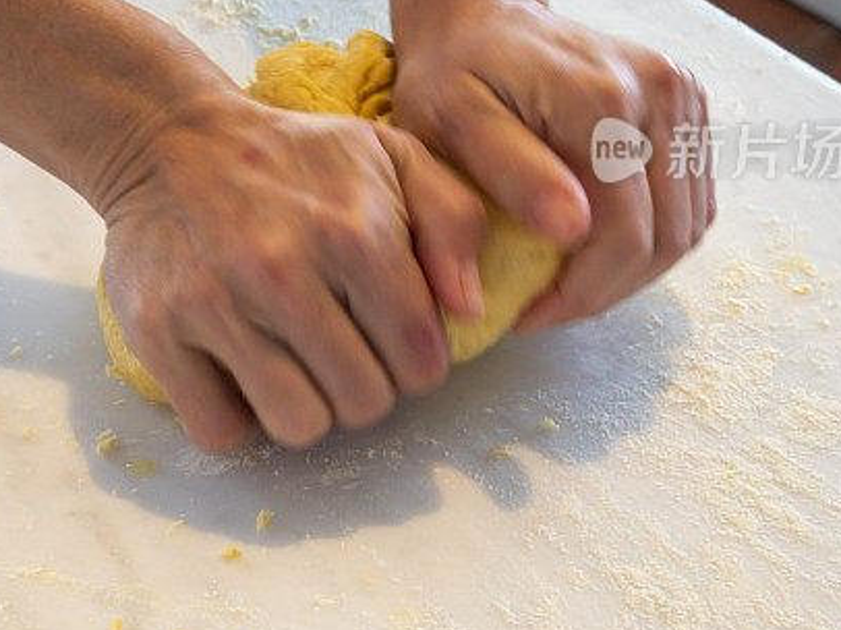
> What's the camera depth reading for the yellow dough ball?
I'd say 93.2 cm.
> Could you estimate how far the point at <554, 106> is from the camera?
Around 86.7 cm.
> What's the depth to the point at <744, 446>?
Approximately 85.2 cm.
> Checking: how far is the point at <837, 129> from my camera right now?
Depth: 97.3 cm.
